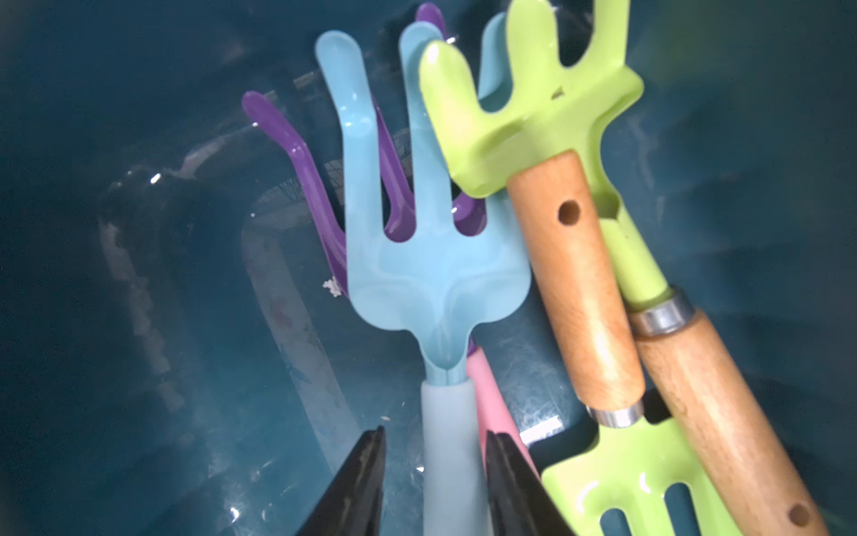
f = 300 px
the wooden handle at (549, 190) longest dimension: 7.6 cm
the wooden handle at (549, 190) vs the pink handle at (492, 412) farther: the pink handle
